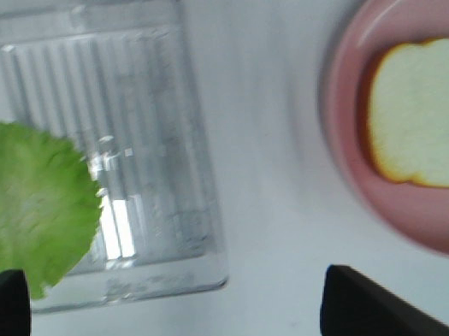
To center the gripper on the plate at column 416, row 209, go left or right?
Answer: right
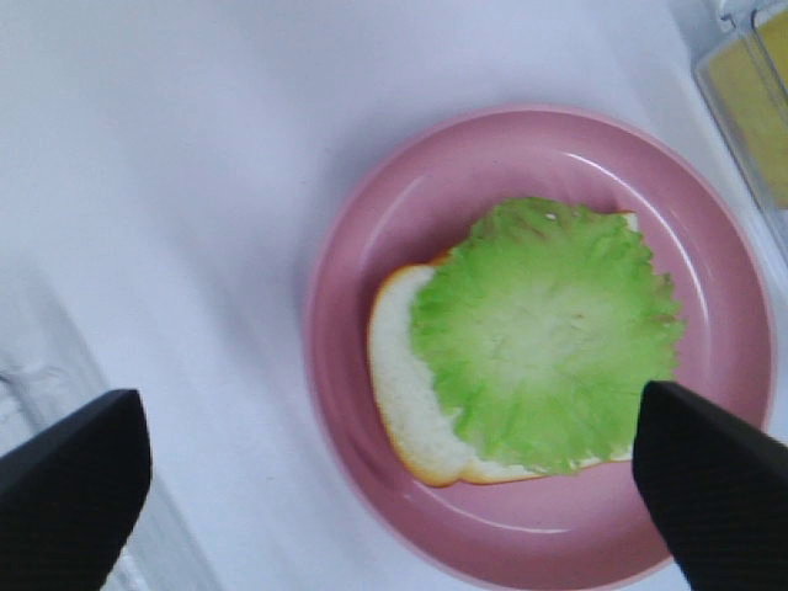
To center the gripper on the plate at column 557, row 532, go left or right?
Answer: right
